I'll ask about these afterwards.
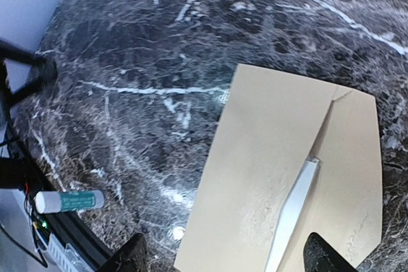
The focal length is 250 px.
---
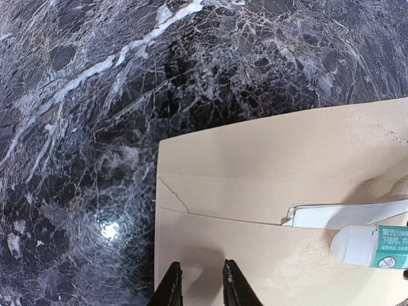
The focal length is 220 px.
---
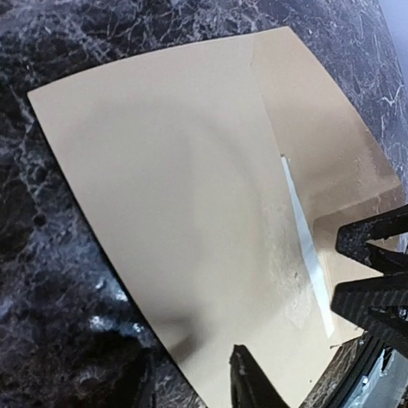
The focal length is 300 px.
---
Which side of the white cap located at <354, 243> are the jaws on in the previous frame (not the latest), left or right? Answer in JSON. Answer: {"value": "left"}
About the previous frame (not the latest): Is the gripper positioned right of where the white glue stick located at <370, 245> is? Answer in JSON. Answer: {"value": false}
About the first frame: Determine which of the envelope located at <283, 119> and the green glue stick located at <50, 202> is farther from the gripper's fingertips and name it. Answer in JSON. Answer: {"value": "green glue stick"}
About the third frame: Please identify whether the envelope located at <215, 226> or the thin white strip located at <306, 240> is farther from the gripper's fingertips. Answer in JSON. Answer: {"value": "thin white strip"}
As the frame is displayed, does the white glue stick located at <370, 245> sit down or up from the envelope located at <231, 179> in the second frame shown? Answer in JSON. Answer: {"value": "down"}
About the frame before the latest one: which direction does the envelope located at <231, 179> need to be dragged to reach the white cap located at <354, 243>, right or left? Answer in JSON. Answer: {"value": "right"}
